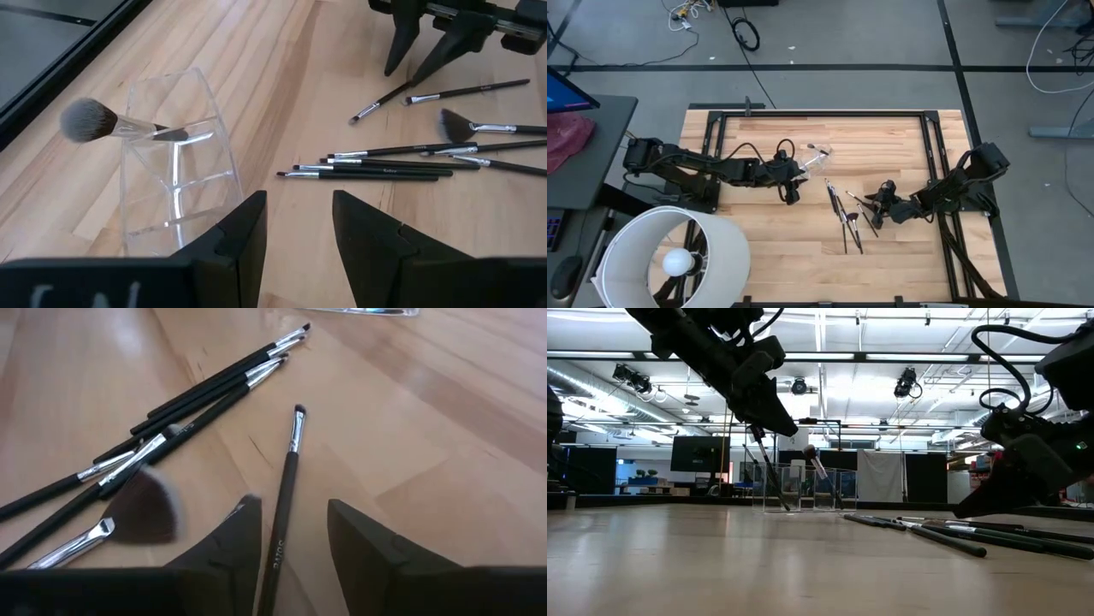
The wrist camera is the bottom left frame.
Compared with the jaws, the fan-shaped brush seen at (145,509) is off to the left.
The fan-shaped brush seen at (145,509) lies at roughly 0.13 meters from the camera.
